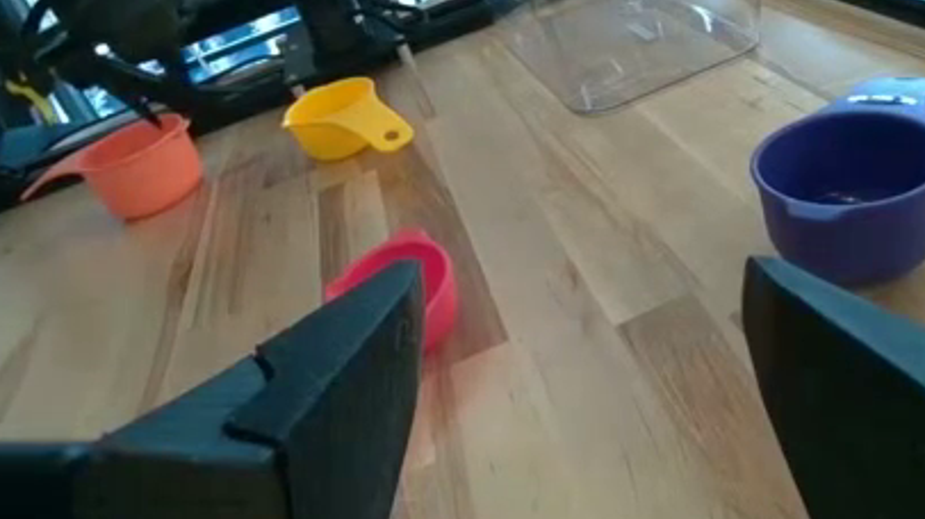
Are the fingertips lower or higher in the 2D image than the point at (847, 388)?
higher
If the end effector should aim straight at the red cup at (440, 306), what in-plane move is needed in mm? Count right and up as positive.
-49, -122
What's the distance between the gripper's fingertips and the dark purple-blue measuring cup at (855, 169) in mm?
265
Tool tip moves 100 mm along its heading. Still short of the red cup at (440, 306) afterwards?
yep
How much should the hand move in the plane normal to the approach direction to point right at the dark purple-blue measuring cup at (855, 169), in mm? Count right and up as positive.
139, -64
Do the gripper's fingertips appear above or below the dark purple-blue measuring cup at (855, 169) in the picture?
below
